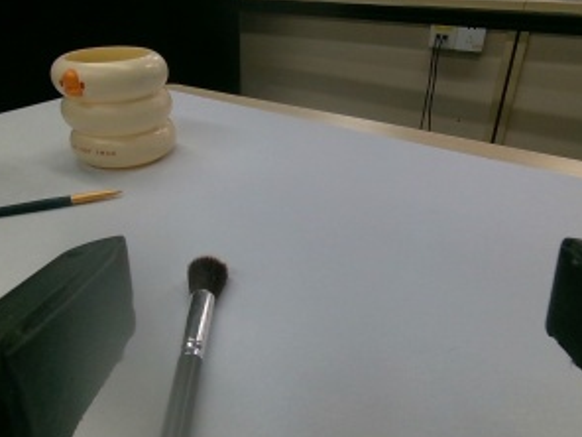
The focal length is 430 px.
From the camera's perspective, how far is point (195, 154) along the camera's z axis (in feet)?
1.47

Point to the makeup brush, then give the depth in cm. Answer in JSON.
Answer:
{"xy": [191, 345], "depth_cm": 21.5}

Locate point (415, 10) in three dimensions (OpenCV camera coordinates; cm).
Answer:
(31.5, -52.2, 106.7)

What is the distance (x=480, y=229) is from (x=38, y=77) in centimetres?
102.1

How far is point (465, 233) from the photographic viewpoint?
31.4cm

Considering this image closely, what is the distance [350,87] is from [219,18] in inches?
21.40

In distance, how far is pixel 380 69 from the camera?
5.059 ft

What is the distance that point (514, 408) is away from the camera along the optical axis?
18.9 cm

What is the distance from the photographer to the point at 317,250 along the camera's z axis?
0.30m

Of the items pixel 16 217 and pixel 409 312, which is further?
pixel 16 217

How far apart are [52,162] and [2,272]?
18.8cm

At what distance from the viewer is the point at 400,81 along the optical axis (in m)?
1.52

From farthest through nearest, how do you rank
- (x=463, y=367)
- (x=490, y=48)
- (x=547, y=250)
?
(x=490, y=48) > (x=547, y=250) > (x=463, y=367)

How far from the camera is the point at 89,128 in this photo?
15.38 inches

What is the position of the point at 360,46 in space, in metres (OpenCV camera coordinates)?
(0.255, -0.625, 1.549)

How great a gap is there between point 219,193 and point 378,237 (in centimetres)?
14.4

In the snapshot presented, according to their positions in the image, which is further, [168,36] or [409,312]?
[168,36]

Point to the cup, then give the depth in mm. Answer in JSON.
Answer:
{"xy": [115, 105], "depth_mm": 383}

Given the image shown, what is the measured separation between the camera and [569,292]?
76 mm
